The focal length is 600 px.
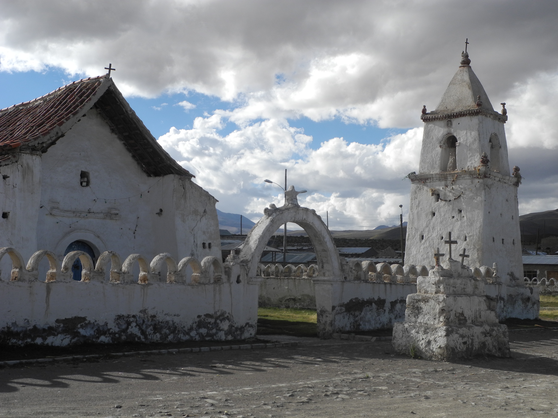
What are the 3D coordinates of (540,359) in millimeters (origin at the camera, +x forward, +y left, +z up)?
(11961, -5203, -2999)

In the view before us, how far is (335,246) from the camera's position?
16000 mm

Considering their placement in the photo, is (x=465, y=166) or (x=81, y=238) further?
(x=465, y=166)

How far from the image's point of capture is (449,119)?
24.8m

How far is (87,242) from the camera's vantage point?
1461 centimetres

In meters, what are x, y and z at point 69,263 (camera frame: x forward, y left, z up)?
(10.80, 3.77, -0.98)

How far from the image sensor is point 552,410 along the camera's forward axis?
732cm

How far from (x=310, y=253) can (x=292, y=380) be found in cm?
3395

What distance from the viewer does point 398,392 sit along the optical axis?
8180 mm

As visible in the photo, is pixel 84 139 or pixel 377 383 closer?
pixel 377 383

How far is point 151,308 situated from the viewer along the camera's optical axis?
1184 cm

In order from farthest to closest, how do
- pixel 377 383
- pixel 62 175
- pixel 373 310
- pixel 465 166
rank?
pixel 465 166 > pixel 373 310 > pixel 62 175 > pixel 377 383

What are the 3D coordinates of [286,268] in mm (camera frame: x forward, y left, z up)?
(23844, -294, -2357)

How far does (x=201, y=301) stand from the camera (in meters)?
12.7

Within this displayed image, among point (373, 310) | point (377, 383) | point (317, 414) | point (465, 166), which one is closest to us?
point (317, 414)

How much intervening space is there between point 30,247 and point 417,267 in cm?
1611

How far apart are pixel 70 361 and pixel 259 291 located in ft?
39.4

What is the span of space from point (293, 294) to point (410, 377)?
1392 centimetres

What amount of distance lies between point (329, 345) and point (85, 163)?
732cm

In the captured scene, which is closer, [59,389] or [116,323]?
[59,389]

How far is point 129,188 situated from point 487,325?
924 centimetres

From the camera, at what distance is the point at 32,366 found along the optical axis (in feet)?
29.6

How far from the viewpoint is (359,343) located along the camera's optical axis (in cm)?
1395
